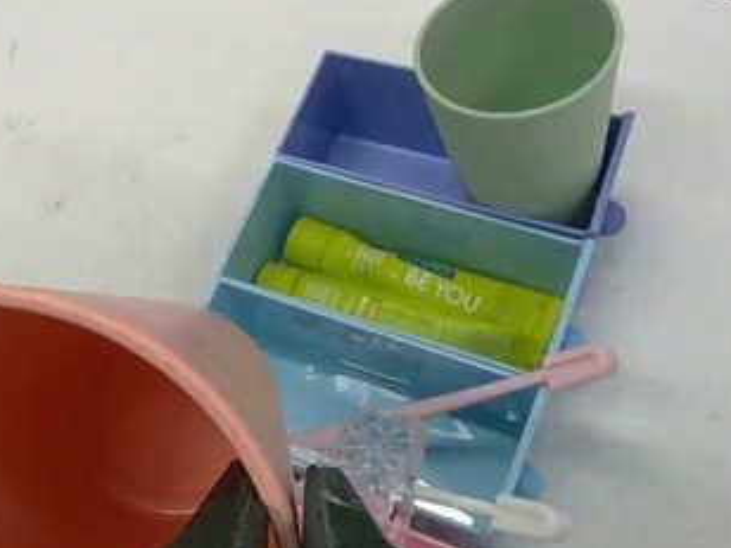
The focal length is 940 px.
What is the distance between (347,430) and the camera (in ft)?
1.180

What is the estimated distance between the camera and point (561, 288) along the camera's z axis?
19.36 inches

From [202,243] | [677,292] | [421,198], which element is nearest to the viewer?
[421,198]

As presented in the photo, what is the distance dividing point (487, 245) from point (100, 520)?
1.021ft

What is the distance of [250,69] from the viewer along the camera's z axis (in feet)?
2.009

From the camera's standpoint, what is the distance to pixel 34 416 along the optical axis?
19.4cm

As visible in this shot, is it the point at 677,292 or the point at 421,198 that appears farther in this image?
the point at 677,292

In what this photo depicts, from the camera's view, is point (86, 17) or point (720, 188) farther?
point (86, 17)

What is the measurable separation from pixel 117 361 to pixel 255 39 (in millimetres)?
447

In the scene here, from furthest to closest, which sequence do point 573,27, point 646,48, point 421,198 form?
point 646,48 → point 421,198 → point 573,27

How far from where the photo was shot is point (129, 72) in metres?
0.620

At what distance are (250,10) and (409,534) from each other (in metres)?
0.385

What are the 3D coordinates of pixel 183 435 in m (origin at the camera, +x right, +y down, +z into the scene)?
(-0.043, 0.038, 0.218)

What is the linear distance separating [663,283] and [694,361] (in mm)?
48

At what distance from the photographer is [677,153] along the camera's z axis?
55.8cm

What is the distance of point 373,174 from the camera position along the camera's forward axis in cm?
56.2

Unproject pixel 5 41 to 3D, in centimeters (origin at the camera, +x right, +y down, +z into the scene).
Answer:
(-24.7, -15.9, 64.2)

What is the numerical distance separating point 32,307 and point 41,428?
0.083 meters

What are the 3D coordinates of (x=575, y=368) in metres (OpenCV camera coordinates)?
(0.089, 0.041, 0.404)

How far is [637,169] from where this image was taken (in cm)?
55.5

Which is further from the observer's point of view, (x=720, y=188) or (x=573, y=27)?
(x=720, y=188)

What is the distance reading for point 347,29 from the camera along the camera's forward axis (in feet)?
2.040
